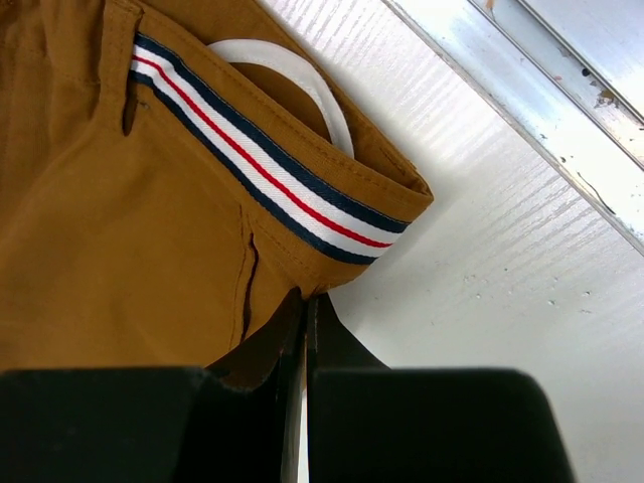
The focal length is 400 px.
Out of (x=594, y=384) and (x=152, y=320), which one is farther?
(x=152, y=320)

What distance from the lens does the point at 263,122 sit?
5.28 inches

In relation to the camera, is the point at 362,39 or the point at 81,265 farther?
the point at 81,265

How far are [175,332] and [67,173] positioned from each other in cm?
9.2

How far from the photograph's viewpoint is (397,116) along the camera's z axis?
14.2 centimetres

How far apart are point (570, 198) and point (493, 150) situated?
31mm

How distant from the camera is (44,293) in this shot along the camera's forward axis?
0.222 meters

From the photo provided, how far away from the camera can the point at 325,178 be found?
128 mm

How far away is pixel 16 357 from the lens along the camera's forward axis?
24.5 cm

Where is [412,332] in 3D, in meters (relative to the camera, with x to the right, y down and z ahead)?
(0.040, 0.040, 0.180)

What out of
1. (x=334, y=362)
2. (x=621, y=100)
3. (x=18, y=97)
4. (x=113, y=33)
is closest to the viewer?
(x=334, y=362)

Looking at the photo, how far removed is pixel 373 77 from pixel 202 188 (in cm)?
8.2

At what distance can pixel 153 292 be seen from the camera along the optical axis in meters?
0.197

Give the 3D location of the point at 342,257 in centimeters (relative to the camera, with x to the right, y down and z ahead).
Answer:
(0.6, 0.4, 13.8)

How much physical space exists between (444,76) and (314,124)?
0.151ft

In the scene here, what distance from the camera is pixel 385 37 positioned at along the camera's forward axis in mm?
132

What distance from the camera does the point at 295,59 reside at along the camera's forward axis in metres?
0.137
